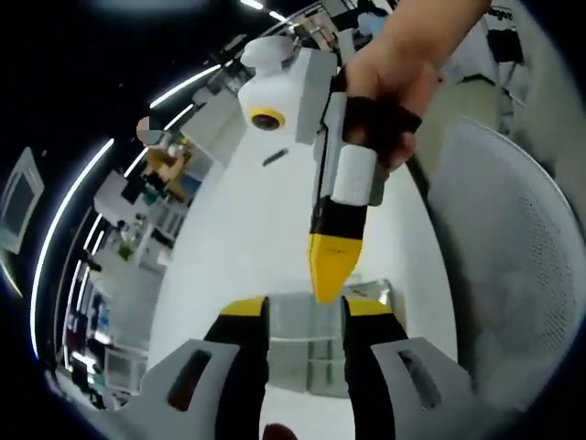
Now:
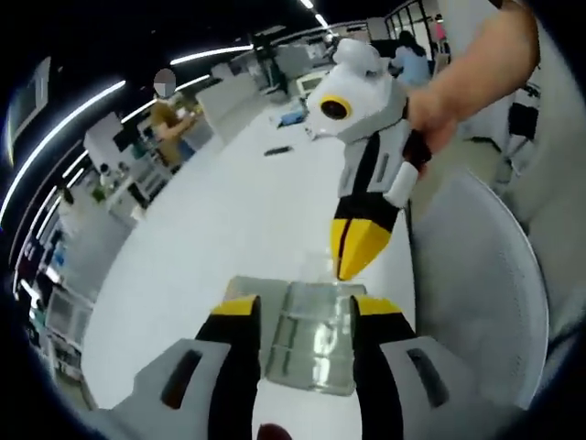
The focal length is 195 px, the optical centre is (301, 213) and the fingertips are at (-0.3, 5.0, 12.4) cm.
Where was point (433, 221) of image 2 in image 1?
[445, 185]
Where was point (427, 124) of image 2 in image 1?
[384, 84]
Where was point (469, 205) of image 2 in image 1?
[478, 157]
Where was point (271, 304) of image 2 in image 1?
[299, 317]
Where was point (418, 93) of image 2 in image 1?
[361, 55]
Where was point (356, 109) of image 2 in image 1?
[285, 111]
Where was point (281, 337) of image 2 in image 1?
[317, 350]
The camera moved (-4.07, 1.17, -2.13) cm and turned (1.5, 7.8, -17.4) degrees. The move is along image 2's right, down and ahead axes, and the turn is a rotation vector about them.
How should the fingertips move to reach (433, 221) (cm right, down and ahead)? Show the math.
Match in image 1: (445, 185)
Lens distortion: too large to triangulate
Depth ≈ 27.1 cm
Right of the camera ≈ 22.0 cm
Down from the camera ≈ 1.3 cm
Offset = (right, down, depth) - fingertips = (22.0, 1.3, 27.1) - (-0.3, 5.0, 12.4) = (22.3, -3.7, 14.7) cm
Between the fingers? no
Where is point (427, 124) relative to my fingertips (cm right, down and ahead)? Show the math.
Match in image 1: (384, 84)
Lens distortion: too large to triangulate
Depth ≈ 13.6 cm
Right of the camera ≈ 11.4 cm
Down from the camera ≈ -8.1 cm
Offset = (right, down, depth) - fingertips = (11.4, -8.1, 13.6) - (-0.3, 5.0, 12.4) = (11.7, -13.1, 1.2) cm
Between the fingers? no
